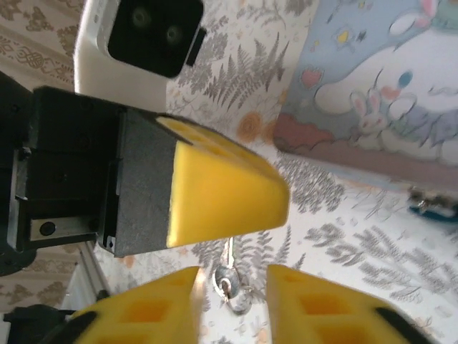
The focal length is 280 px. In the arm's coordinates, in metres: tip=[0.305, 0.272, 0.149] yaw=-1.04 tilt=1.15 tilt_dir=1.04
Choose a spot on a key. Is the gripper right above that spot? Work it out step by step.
Key: pixel (227, 279)
Going straight down, the gripper lands at: (390, 294)
Gap right in the picture ≈ -0.151 m
Gap up in the picture ≈ 0.024 m
Picture right, in the arm's axes = (cos(yaw), sin(yaw)) = (cos(-1.04), sin(-1.04)) = (0.506, -0.862)
Picture up, in the arm's axes = (-sin(yaw), cos(yaw)) = (0.862, 0.506)
Move = gap right × picture right + gap up × picture up = -0.151 × (0.506, -0.862) + 0.024 × (0.862, 0.506) = (-0.056, 0.142) m
Target = tip + move = (0.305, 0.272) + (-0.056, 0.142) = (0.249, 0.414) m
Distance to move = √((-0.056)² + 0.142²) = 0.153 m
Lined up (within 0.02 m)? 0.153 ≥ 0.02, so no
